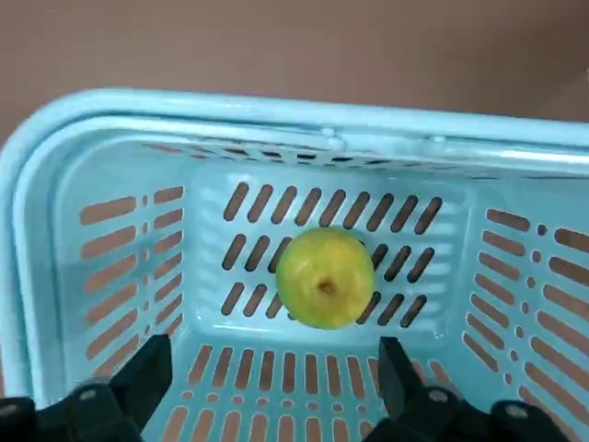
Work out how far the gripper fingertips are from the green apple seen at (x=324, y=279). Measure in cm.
11.6cm

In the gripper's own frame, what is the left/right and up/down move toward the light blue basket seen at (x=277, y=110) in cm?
0.1cm right; 9.7cm up

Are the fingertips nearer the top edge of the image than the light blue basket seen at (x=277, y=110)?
no

